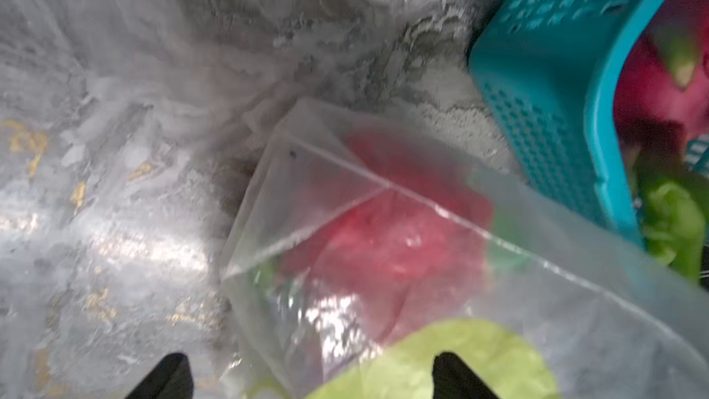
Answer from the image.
Input: How far is the fingertip position from the dragon fruit located at x=691, y=75, in millimetres? Answer in JSON.
Output: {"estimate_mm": 288}
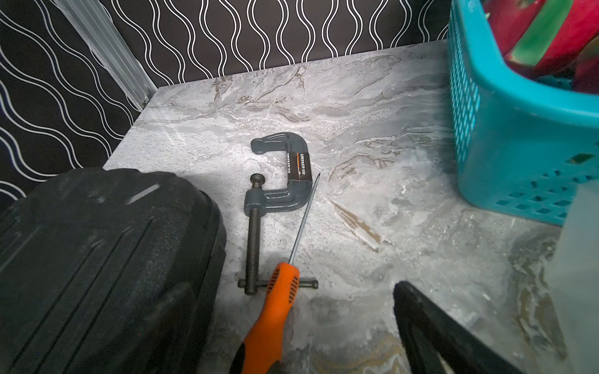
Input: How far is the fingertip position from the orange-handled screwdriver, in millimetres? Answer in JSON.
Output: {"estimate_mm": 41}
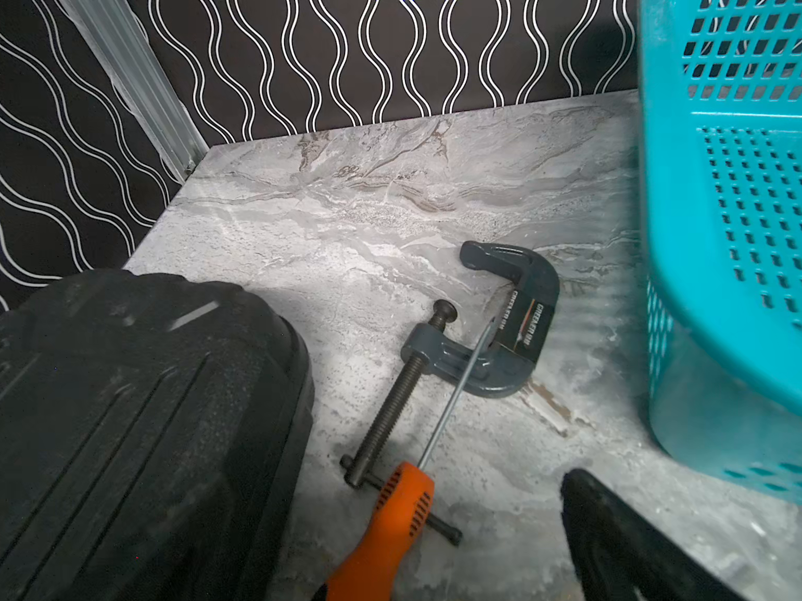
Input: How far is the fingertip position from the orange-handled screwdriver, in millimetres? Answer in JSON.
Output: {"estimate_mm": 45}
